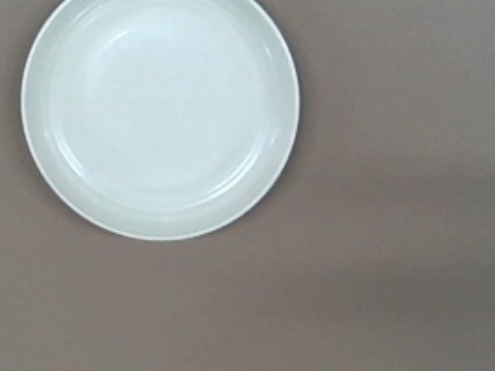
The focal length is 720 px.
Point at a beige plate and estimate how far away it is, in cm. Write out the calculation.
Location: (159, 104)
Edges: (21, 102), (300, 102)
Size in pixels = 300 − 21 = 279 px
Actual size ≈ 19.9 cm
Distance = focal length × actual size ÷ size in pixels = 720 × 19.9 ÷ 279 = 51.4 cm
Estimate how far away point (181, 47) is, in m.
0.519
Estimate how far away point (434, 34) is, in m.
0.524
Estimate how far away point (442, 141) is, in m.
0.543
